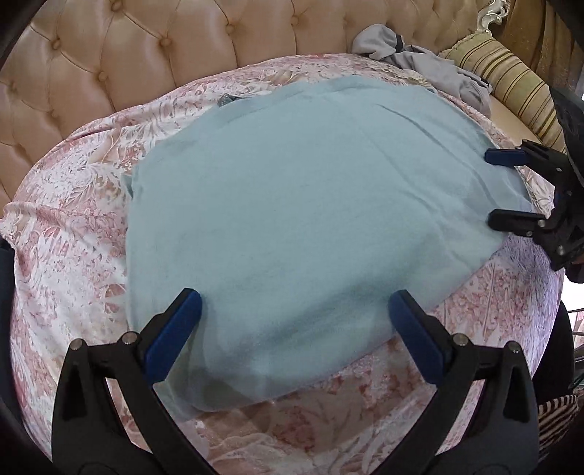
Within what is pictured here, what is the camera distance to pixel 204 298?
0.103 meters

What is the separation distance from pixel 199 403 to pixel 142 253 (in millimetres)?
95

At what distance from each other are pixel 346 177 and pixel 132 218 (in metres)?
0.155

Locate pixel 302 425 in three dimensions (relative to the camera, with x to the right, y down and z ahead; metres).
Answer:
(0.004, 0.095, 0.081)

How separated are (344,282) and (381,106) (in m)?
0.181

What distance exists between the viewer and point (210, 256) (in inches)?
4.51

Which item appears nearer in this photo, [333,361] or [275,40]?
[333,361]

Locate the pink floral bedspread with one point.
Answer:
(66,227)

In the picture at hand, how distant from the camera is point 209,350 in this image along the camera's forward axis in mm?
90

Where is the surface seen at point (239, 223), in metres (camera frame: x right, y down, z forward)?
(-0.031, -0.005, 0.124)

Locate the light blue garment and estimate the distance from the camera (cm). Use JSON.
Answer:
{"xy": [310, 219], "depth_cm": 12.4}

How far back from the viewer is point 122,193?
0.164 metres

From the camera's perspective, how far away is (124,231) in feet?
0.476

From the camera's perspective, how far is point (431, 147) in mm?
159

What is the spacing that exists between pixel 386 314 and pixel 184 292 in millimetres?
99

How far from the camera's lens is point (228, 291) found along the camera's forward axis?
105mm

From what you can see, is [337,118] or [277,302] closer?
[277,302]

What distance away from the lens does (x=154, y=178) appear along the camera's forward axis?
0.496ft

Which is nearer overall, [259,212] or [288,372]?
[288,372]
